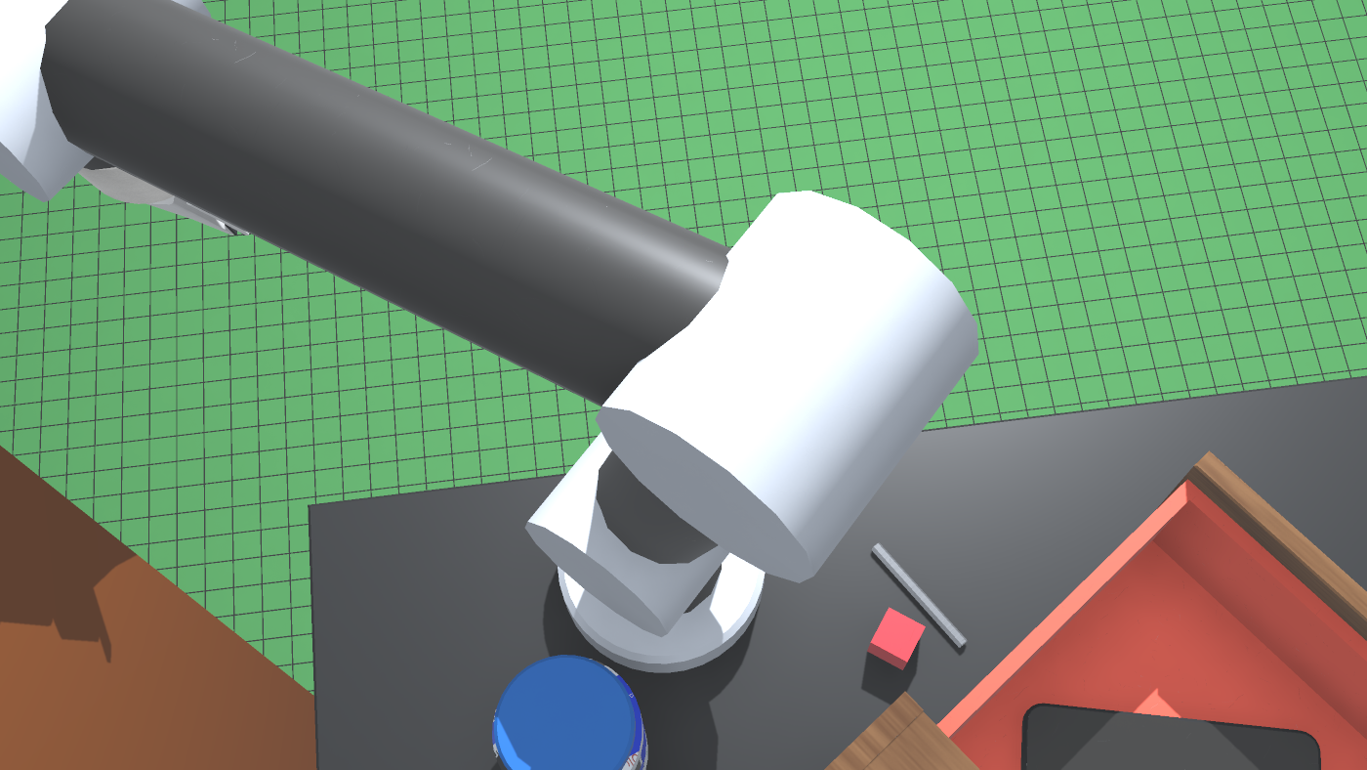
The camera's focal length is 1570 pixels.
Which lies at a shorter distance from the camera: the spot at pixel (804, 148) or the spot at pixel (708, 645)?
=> The spot at pixel (708, 645)
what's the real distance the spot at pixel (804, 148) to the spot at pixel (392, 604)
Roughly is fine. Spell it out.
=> One thousand one hundred eighty-two millimetres
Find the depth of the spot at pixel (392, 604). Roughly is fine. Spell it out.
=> Nine hundred ninety-eight millimetres
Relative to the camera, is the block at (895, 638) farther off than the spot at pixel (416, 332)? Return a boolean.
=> False
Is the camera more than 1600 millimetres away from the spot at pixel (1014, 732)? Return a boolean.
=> False
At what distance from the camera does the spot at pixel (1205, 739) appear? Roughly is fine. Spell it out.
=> Eight hundred twenty-seven millimetres
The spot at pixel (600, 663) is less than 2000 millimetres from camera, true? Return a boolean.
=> True
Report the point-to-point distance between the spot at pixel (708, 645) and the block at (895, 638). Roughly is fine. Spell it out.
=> One hundred fifteen millimetres
